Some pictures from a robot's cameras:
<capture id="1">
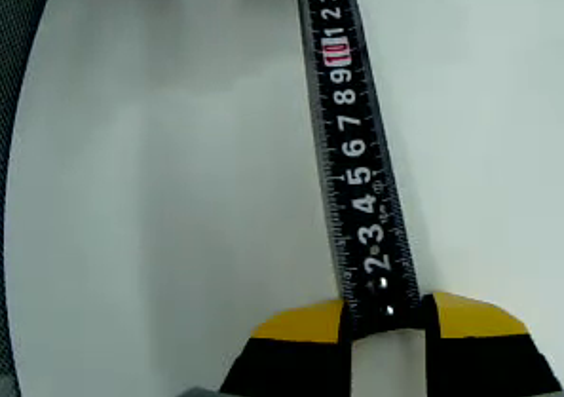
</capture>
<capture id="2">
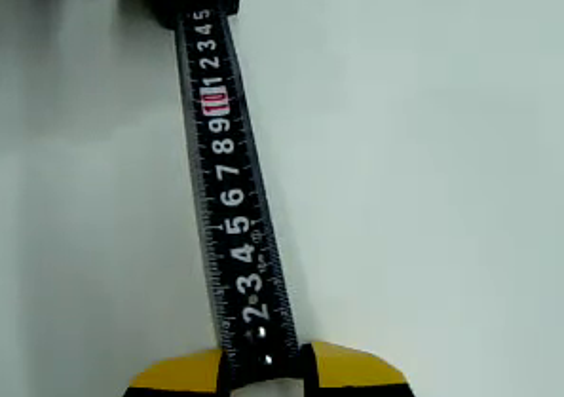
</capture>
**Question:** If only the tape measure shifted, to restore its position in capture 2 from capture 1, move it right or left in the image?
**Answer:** Left

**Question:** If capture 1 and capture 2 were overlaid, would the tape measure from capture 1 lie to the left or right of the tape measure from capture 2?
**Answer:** Right

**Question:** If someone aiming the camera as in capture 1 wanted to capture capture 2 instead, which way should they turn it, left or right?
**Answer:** Right

